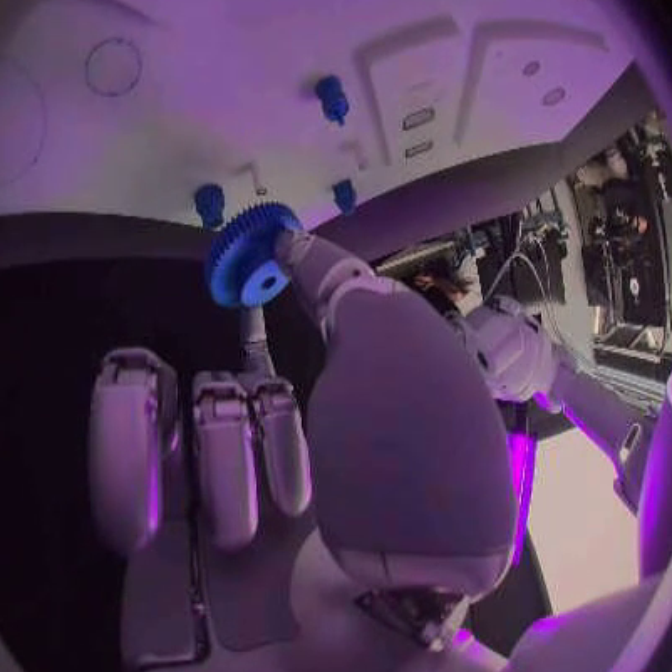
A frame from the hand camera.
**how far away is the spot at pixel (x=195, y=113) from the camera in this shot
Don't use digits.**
seventy-six millimetres

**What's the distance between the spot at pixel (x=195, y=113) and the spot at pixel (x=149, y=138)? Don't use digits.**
twenty-six millimetres

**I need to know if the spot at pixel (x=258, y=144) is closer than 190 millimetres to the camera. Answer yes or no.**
yes

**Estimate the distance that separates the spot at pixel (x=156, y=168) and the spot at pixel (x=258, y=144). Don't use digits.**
sixty-four millimetres

